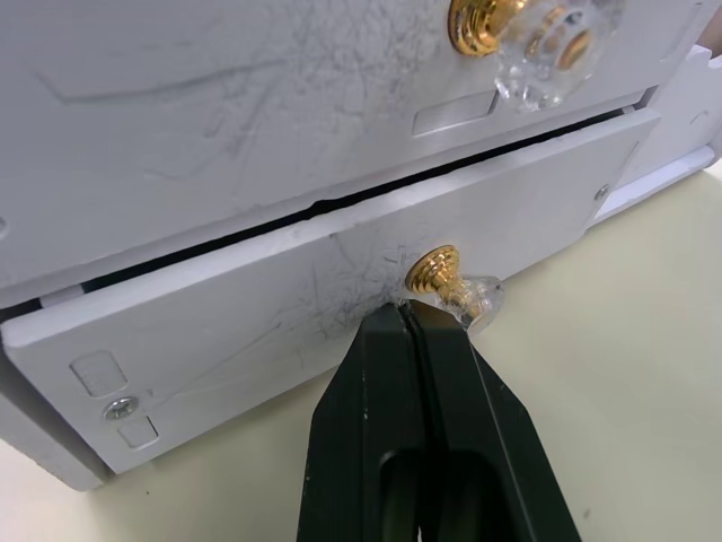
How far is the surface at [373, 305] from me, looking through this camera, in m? About 0.094 meters.
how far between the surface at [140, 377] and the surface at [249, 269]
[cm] Best guess: 2.6 centimeters.
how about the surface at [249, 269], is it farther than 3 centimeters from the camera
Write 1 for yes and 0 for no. 1
